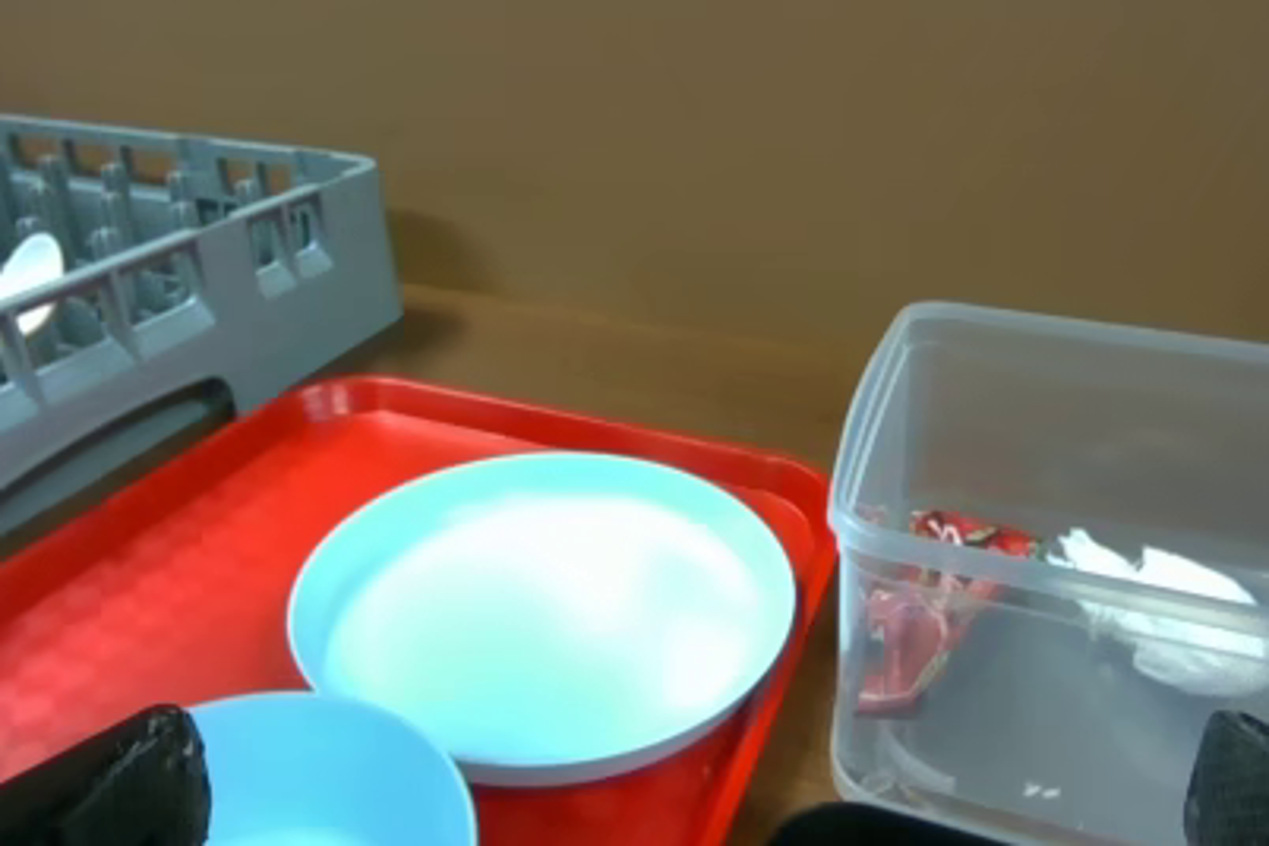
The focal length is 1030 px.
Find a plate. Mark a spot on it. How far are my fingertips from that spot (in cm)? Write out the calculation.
Where the fingertips would meet: pixel (695, 757), depth ≈ 9.5 cm
Plate: pixel (550, 601), depth ≈ 39.9 cm
Forward = object depth - fingertip depth = 39.9 - 9.5 = 30.4 cm
Right of the fingertips ≈ -5.7 cm
Down from the fingertips ≈ 5.1 cm
Total distance = √(forward² + right² + down²) = √(30.4² + (-5.7)² + 5.1²) = 31.3 cm
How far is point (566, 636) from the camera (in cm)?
38.1
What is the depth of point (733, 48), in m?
0.585
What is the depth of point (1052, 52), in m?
0.532
